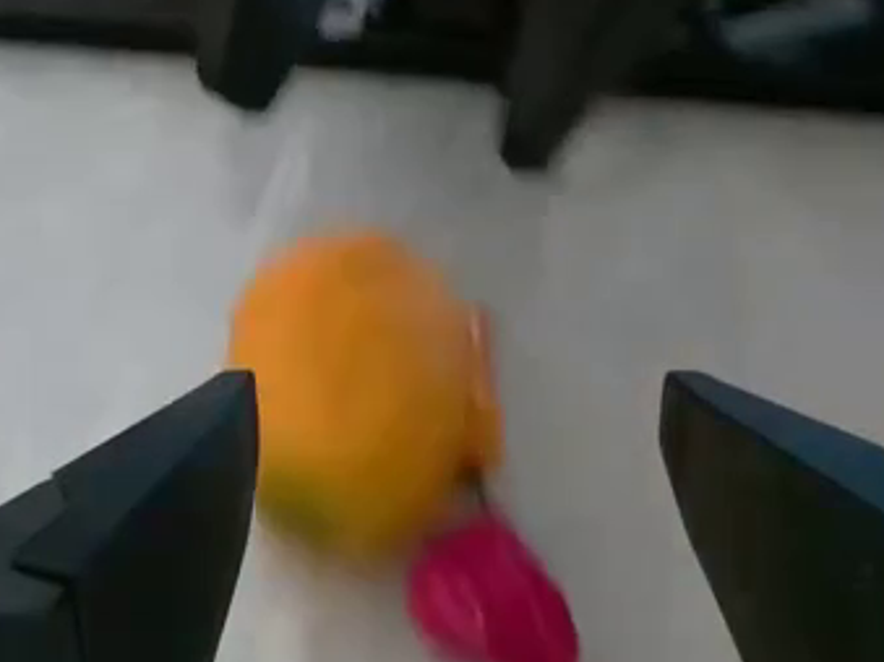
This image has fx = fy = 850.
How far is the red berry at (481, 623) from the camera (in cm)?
16.3
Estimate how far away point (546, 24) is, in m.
0.083
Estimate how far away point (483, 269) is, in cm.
24.2
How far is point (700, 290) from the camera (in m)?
0.237
